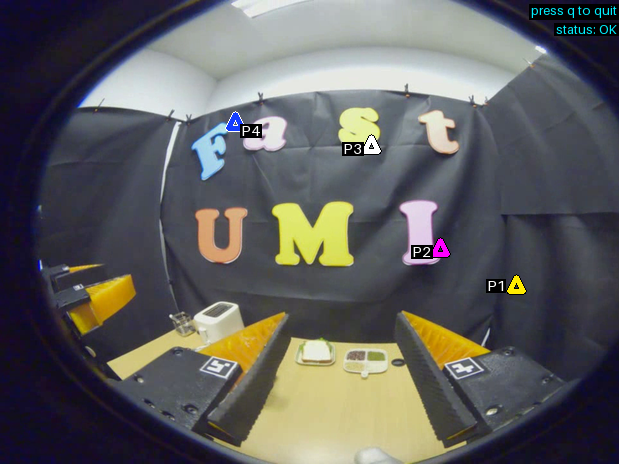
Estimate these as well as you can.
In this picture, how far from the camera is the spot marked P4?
95.9 cm
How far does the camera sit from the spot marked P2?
76.2 cm
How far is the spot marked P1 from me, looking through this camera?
53.6 cm
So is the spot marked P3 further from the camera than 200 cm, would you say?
no
